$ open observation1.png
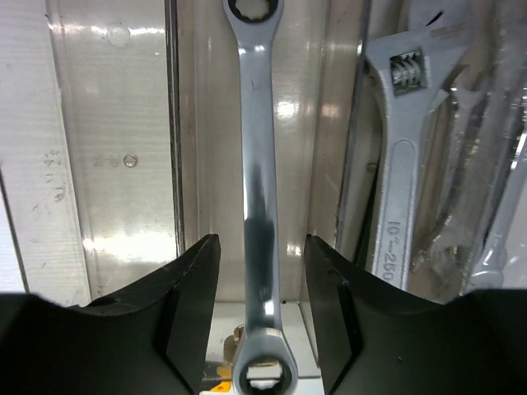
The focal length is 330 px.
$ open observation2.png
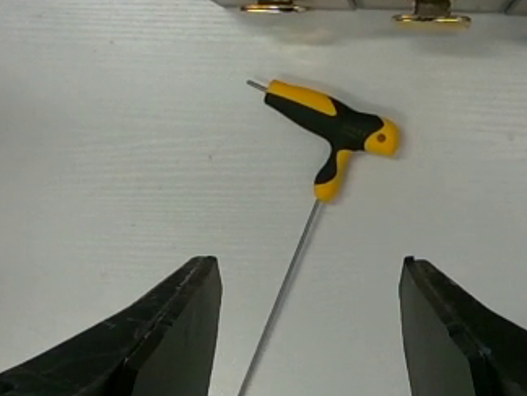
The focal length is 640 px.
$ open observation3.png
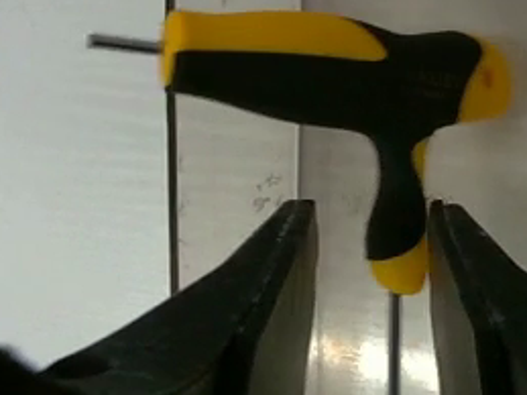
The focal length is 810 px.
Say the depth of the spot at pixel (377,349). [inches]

8.6 inches

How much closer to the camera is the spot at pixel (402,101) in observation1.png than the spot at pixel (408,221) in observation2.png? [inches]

7.2 inches

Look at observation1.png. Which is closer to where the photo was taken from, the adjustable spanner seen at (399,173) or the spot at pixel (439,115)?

the adjustable spanner seen at (399,173)

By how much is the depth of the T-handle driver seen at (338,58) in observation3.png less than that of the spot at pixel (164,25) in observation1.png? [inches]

1.6 inches

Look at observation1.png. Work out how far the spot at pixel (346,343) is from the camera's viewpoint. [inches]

2.9 inches

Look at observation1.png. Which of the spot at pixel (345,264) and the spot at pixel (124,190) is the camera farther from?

the spot at pixel (124,190)

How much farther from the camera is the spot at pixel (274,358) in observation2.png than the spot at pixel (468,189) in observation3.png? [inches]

7.2 inches

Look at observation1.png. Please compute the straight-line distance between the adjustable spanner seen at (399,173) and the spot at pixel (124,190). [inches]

6.6 inches

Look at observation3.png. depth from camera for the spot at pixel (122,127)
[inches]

9.3 inches

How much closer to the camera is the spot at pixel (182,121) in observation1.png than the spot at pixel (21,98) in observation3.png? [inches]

2.0 inches

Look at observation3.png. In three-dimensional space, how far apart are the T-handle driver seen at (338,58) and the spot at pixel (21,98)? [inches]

5.5 inches

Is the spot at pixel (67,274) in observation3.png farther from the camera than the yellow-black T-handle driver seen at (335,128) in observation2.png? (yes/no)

no

